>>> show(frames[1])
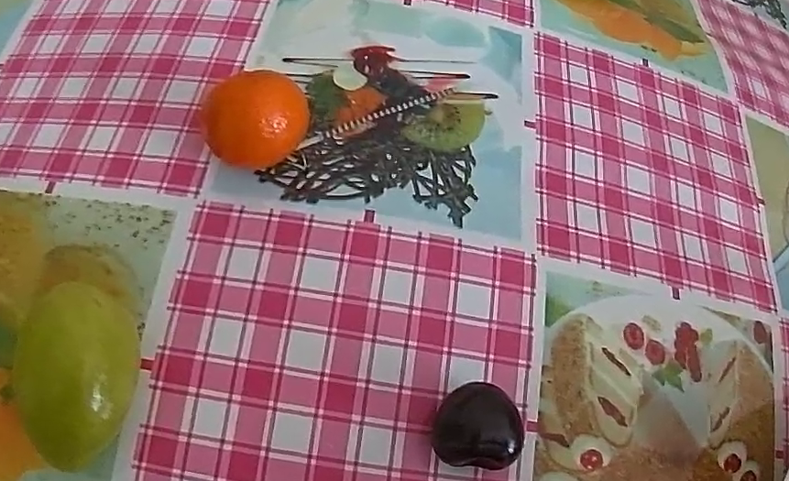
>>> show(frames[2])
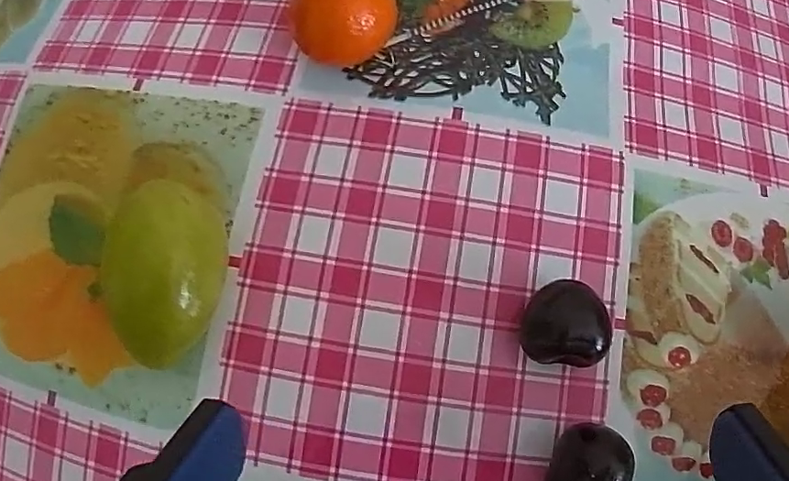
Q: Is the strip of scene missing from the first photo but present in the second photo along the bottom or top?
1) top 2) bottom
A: 2
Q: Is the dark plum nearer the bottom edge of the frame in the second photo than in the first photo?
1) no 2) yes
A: 1
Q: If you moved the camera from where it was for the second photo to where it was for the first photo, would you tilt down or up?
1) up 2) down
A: 1
